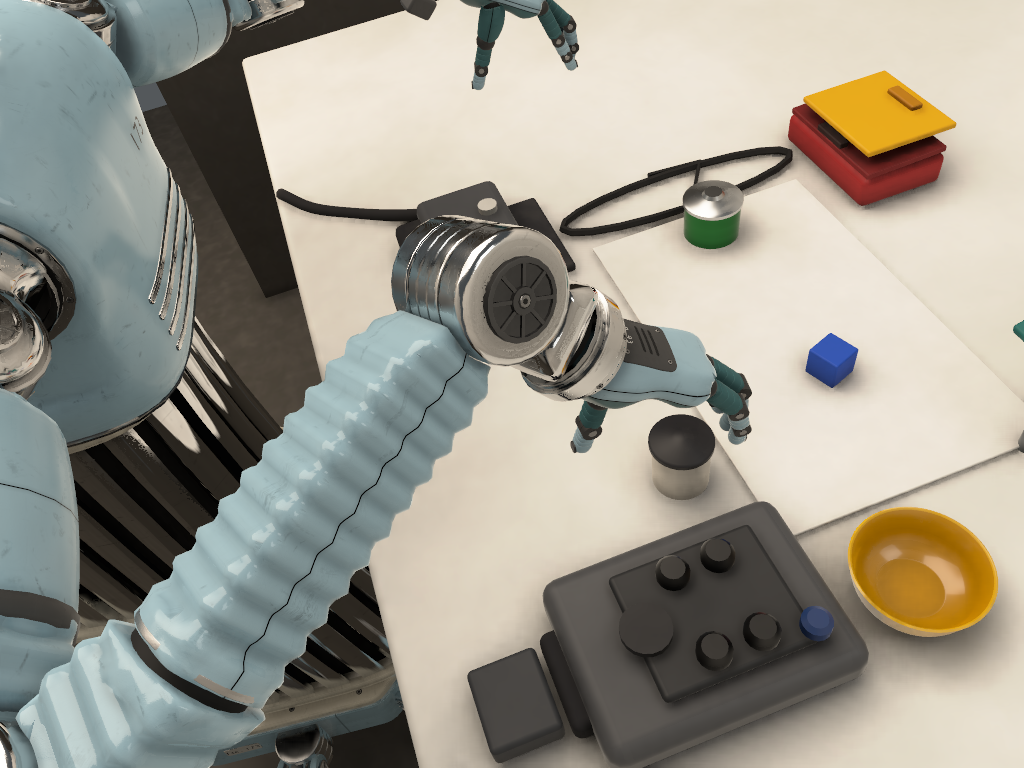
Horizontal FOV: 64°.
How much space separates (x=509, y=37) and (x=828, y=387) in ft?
2.867

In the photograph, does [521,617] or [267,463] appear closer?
[267,463]

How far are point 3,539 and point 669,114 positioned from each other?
102.0cm

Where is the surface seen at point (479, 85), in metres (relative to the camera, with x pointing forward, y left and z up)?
(0.857, 0.034, 0.311)

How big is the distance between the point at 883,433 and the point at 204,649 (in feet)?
2.166

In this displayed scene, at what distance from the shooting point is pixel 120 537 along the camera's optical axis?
2.750ft

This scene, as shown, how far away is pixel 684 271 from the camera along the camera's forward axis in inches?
37.94

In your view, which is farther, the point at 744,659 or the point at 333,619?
the point at 333,619

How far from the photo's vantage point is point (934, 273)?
35.97 inches

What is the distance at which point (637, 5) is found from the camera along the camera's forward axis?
1.397 m

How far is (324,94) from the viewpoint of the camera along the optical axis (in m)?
1.352

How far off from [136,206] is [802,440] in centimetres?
62.8

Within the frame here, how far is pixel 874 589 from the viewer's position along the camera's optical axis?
68.7 cm

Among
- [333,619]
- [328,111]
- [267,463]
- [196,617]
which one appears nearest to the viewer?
[196,617]

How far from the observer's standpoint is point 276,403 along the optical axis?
196.2 centimetres

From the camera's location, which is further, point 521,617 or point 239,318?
point 239,318

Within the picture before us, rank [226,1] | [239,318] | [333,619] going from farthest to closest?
[239,318] > [333,619] > [226,1]

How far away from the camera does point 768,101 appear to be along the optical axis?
1.166m

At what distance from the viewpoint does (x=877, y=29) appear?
1.246m

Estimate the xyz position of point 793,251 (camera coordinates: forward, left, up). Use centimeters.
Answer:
(96.0, -32.9, 15.5)

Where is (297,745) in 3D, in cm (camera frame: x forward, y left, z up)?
(117.7, 30.7, -51.8)

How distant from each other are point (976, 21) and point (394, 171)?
0.892 metres

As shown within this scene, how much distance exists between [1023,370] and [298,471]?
75.7 cm
